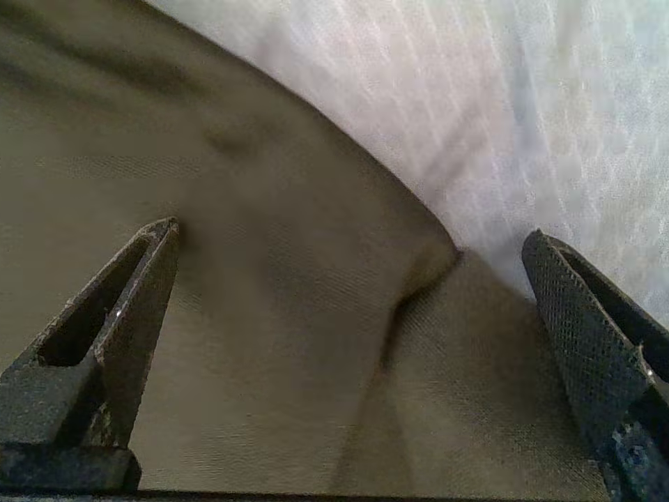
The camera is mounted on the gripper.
Report the point-to-point distance between the spot at pixel <286, 337> and the spot at pixel <557, 93>. Give it in inches. Return JSON.
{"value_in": 4.0}
Seen from the camera, which is farther off, the spot at pixel <605, 21> or the spot at pixel <62, 352>? Return JSON.
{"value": "spot at pixel <605, 21>"}
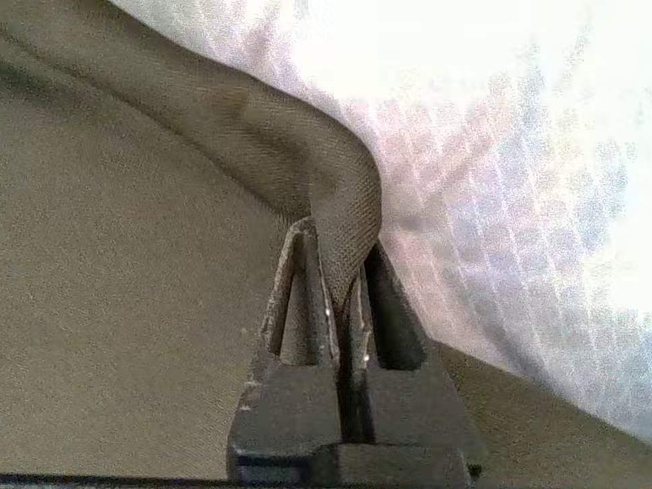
Report the point-to-point distance between the spot at pixel <168, 132> and the spot at pixel <55, 206>. Give it in inches. Return JSON.
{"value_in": 1.6}
Seen from the camera, which is farther off, the spot at pixel <388, 384> or the spot at pixel <168, 132>? Return JSON.
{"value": "spot at pixel <168, 132>"}
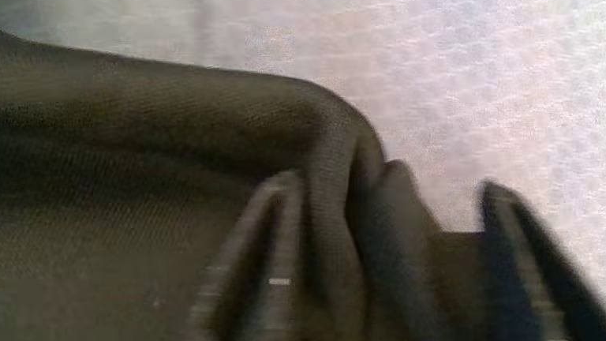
Report the point-to-point distance between the spot at pixel <171, 272> and the spot at pixel <89, 245>. Give it in inches. Return JSON.
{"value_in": 0.8}
Seen from the camera, which is farther off, the spot at pixel <89, 245> or the spot at pixel <456, 92>? Return JSON.
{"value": "spot at pixel <456, 92>"}
